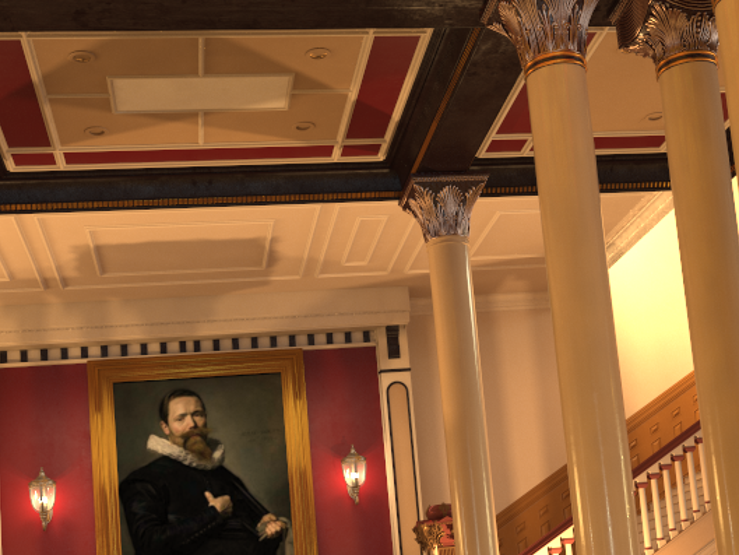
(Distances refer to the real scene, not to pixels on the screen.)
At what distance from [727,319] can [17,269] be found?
833cm

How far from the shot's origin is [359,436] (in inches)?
577

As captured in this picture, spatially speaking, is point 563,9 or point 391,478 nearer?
point 563,9

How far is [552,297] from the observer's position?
6.95 metres

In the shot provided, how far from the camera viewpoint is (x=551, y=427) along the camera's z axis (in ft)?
50.0

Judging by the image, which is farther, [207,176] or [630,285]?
[630,285]

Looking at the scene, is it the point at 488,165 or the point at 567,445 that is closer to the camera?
the point at 567,445

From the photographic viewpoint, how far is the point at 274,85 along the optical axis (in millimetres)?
9178

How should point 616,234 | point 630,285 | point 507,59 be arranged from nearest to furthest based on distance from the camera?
point 507,59
point 616,234
point 630,285

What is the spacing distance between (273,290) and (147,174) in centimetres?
430

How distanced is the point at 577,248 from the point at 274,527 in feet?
27.0

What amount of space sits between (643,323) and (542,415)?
73.6 inches

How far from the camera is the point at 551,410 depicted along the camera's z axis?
15316mm

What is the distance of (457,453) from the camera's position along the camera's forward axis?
32.0ft

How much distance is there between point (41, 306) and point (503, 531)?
6155mm

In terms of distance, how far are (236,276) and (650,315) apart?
18.3 feet

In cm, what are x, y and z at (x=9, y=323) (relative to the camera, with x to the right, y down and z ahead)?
(-409, 55, 1410)

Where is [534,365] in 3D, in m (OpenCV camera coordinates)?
(2.13, 1.13, 15.46)

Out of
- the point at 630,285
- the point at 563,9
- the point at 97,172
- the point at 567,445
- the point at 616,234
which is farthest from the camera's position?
the point at 630,285

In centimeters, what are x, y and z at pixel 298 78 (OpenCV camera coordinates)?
(-52, -141, 911)

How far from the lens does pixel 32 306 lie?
1420cm

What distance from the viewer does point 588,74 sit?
9.46 m

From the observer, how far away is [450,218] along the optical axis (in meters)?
10.3
